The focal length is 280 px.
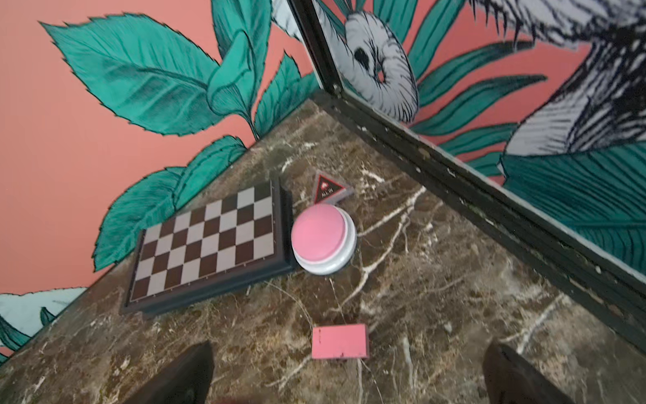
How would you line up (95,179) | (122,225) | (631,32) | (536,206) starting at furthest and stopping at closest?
1. (122,225)
2. (95,179)
3. (536,206)
4. (631,32)

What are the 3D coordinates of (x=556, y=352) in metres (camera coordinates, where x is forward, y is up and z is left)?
(0.233, -0.125, -0.210)

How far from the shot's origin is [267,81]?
1.698 ft

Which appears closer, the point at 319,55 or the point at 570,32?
the point at 570,32

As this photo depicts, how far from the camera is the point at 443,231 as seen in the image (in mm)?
321

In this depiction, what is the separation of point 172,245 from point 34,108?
225 millimetres

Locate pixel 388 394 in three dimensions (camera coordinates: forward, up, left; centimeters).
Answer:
(26.9, -17.5, -6.5)

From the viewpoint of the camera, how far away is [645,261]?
0.25 meters

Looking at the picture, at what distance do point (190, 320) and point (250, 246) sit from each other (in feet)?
0.43

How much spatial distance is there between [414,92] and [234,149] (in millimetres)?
351

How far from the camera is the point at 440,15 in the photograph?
10.48 inches

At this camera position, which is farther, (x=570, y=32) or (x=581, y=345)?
(x=581, y=345)

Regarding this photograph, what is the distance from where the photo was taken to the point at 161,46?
1.334 feet

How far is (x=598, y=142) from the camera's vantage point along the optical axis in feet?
0.71

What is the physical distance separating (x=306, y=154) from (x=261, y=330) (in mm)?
255

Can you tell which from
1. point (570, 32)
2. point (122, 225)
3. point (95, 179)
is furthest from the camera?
point (122, 225)

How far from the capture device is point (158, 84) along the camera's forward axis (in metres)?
0.43

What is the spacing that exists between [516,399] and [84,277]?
0.67 m

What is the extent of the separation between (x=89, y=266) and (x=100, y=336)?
0.466 feet

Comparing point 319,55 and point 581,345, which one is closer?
point 581,345

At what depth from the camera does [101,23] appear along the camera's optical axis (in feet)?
1.19

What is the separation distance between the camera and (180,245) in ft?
1.37

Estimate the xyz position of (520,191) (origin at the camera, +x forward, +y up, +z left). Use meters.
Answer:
(0.334, 0.012, -0.253)
